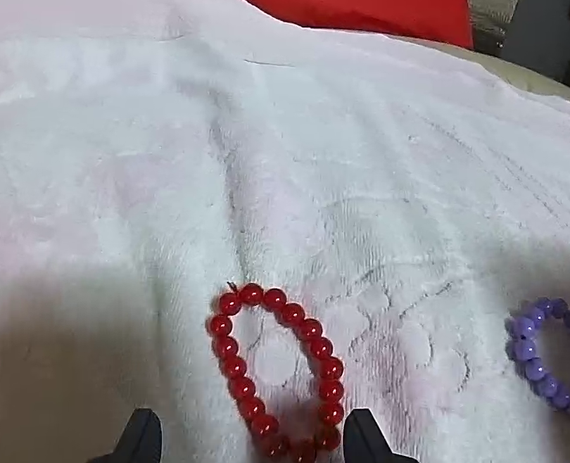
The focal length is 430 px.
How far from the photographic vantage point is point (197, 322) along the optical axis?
164mm

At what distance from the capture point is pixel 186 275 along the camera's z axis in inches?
7.10

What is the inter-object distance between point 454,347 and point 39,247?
194 millimetres

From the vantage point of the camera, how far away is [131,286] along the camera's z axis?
0.573ft

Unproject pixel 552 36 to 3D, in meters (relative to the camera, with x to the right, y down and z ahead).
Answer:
(0.662, -0.515, 0.847)

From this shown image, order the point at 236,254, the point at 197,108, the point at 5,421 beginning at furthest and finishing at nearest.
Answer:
the point at 197,108 → the point at 236,254 → the point at 5,421

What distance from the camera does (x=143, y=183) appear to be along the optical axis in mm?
227

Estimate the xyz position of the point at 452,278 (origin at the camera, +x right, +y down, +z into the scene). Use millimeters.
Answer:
(78, 20, 190)

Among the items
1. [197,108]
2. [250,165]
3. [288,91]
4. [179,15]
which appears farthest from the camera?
[179,15]

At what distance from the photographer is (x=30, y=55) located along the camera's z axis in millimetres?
365

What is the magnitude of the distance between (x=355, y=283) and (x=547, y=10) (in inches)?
40.80

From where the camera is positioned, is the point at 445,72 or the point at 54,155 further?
the point at 445,72

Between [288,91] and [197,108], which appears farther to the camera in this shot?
[288,91]

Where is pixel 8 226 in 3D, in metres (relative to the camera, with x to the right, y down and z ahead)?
(-0.143, -0.008, 0.193)

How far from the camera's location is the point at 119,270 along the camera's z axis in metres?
0.180

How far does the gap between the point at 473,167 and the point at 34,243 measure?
0.267 meters

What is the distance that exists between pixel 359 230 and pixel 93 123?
20.3cm

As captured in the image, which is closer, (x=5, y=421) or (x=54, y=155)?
(x=5, y=421)

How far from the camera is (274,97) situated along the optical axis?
0.316m

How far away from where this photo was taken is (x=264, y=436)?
0.433 feet

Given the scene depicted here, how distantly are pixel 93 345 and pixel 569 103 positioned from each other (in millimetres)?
557

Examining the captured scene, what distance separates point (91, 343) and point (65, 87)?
1.003 feet

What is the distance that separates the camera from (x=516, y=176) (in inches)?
10.67
